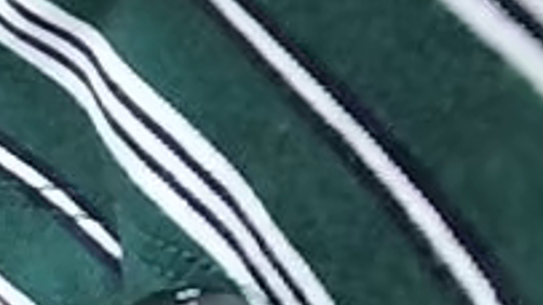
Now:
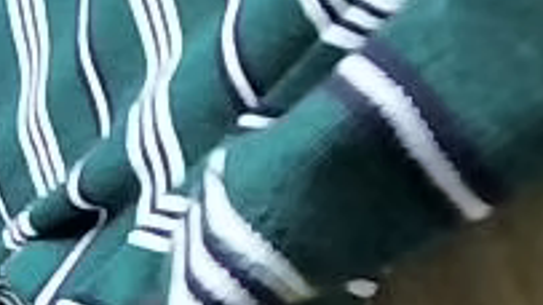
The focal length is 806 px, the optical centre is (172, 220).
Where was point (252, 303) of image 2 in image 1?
moved
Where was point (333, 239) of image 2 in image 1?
moved
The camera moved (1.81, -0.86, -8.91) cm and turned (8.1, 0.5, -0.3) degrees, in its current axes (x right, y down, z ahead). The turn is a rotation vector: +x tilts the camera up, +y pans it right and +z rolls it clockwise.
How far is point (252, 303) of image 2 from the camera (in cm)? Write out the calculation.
Same point in image 1: it moved, so can't triangulate
Estimated depth ~ 8.0 cm
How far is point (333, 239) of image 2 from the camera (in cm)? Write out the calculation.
Same point in image 1: it moved, so can't triangulate
Estimated depth ~ 7.6 cm
